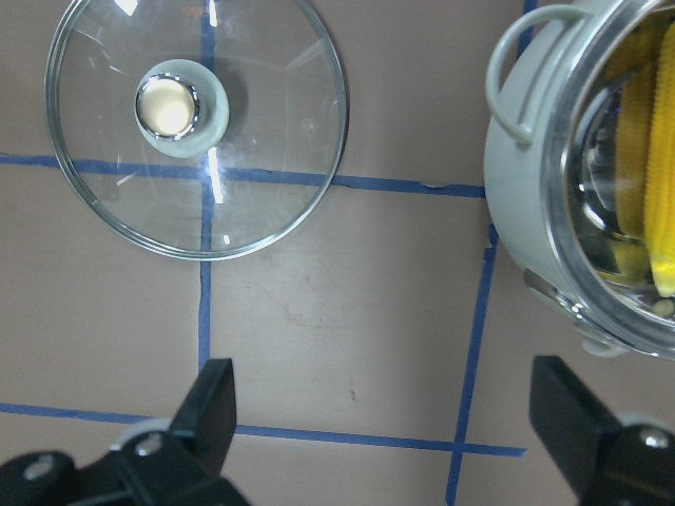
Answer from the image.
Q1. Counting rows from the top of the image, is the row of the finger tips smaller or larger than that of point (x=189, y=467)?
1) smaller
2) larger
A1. 1) smaller

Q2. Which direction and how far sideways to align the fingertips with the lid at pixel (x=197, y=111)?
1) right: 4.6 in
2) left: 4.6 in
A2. 2) left: 4.6 in

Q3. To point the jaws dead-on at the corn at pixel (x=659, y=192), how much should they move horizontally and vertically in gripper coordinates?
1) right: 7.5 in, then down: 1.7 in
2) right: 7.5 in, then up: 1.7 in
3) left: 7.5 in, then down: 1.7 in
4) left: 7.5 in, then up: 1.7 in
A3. 2) right: 7.5 in, then up: 1.7 in

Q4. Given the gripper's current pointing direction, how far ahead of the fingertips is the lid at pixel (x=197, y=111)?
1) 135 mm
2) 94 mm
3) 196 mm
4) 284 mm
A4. 3) 196 mm

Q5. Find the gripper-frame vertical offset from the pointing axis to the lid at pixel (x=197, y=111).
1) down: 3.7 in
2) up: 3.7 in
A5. 2) up: 3.7 in

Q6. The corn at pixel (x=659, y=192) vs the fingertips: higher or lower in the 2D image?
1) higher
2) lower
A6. 1) higher

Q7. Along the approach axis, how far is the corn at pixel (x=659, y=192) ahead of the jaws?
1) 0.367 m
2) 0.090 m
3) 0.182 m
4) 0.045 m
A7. 3) 0.182 m

